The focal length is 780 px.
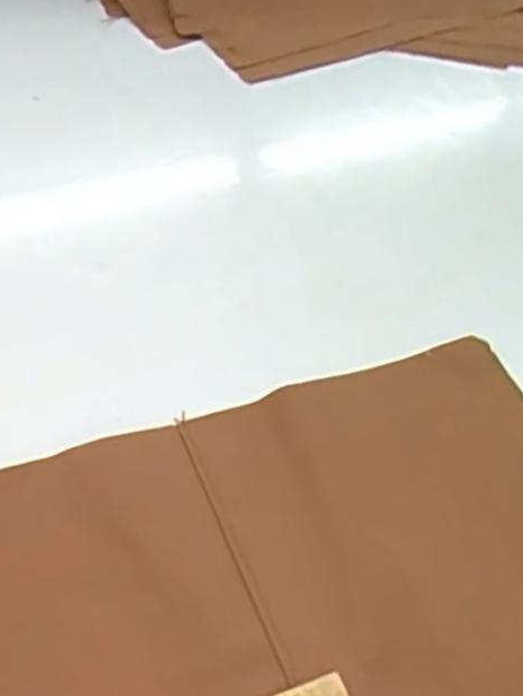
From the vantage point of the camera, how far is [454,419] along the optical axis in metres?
0.303

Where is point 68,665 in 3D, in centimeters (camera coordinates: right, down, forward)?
(-5.8, 9.6, 23.1)

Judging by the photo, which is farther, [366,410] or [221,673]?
[366,410]

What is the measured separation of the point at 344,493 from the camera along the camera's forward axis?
275mm

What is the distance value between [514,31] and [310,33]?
5.12 inches

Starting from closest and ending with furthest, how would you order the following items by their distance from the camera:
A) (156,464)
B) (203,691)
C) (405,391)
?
(203,691) < (156,464) < (405,391)

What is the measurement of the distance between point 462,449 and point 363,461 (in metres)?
0.039

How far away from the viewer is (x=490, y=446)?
29.7cm

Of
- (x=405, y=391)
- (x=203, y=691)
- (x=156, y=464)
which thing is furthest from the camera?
(x=405, y=391)

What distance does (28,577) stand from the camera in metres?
0.245

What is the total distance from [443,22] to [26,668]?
42.0 centimetres

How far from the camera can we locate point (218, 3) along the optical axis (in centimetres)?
43.3

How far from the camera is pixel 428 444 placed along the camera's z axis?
29.4 centimetres

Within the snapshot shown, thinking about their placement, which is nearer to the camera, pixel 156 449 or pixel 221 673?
pixel 221 673

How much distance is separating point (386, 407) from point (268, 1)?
0.265 meters

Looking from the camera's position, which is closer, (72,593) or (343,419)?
(72,593)

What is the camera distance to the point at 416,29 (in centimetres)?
46.5

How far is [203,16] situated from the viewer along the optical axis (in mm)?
431

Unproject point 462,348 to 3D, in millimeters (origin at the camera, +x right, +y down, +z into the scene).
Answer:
(81, 0, 323)

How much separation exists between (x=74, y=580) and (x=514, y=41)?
40.3 centimetres

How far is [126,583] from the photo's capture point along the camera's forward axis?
24.8cm

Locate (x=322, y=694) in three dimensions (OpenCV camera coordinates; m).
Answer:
(0.017, 0.101, 0.231)
